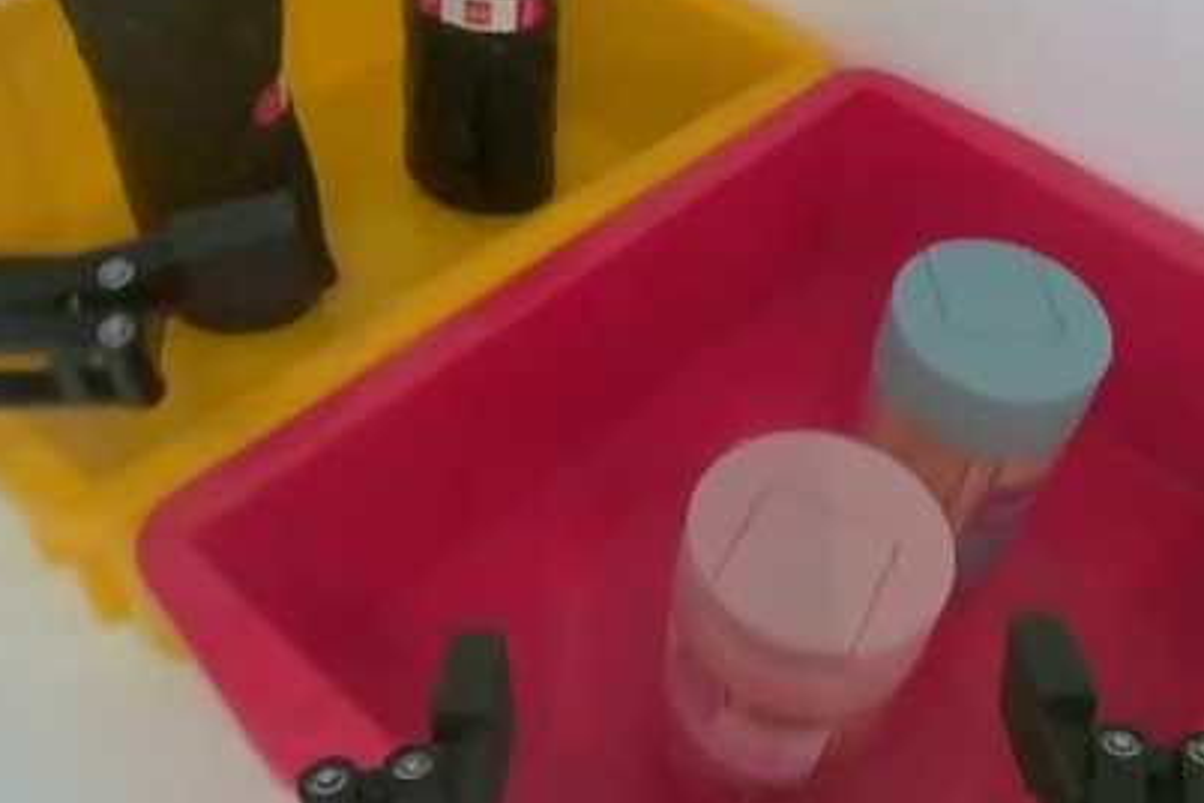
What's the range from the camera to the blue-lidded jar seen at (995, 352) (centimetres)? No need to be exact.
25
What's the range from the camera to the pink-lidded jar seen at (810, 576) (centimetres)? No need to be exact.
20
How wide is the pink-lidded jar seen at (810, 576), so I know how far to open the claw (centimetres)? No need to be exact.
4
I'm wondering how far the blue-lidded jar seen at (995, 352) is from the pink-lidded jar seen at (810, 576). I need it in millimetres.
72
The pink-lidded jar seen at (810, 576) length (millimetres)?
70
